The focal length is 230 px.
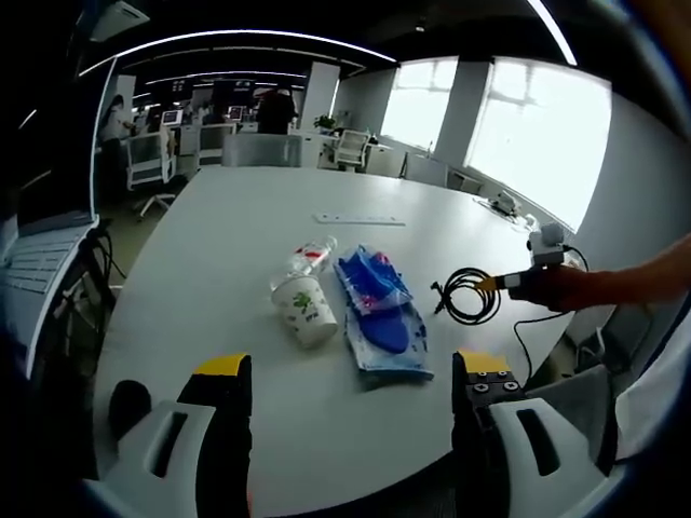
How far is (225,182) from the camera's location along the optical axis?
0.729m

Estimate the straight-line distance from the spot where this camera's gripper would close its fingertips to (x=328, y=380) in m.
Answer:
0.163

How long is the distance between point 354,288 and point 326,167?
134.30 inches

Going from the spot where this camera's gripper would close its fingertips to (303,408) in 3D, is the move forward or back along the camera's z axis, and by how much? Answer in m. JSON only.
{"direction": "forward", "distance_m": 0.088}

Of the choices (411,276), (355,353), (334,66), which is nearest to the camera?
(355,353)

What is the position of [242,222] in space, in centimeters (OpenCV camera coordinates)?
(-27.1, -8.7, 51.4)

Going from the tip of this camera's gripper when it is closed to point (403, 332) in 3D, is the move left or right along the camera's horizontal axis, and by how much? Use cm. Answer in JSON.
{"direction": "right", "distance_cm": 8.0}

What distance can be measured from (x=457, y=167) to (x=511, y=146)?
0.866 m

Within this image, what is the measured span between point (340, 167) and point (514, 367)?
11.479 ft

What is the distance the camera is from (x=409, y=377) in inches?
10.72

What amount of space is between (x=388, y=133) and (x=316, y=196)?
13.797ft

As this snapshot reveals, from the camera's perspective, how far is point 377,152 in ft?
10.983

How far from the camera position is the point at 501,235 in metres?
0.908

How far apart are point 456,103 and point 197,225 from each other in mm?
3508

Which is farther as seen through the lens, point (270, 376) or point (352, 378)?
point (352, 378)

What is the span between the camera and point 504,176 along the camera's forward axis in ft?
7.133

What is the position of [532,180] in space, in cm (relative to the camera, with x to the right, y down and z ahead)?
(201.6, -86.1, 184.7)

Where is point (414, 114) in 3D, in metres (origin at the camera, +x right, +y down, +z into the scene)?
(1.113, -2.573, 3.424)

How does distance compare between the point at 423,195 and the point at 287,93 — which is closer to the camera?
the point at 423,195

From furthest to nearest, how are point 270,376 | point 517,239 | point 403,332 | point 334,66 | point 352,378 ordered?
point 334,66, point 517,239, point 403,332, point 352,378, point 270,376

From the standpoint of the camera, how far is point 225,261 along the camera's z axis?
385mm

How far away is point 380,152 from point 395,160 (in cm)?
32.6

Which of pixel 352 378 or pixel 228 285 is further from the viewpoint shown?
pixel 228 285

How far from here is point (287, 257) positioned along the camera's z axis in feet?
1.443

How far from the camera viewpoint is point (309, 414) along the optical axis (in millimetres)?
206

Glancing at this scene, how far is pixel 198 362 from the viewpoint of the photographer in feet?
0.709

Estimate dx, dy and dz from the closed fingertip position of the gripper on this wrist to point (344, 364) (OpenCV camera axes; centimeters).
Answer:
(-0.7, 8.8, 15.0)
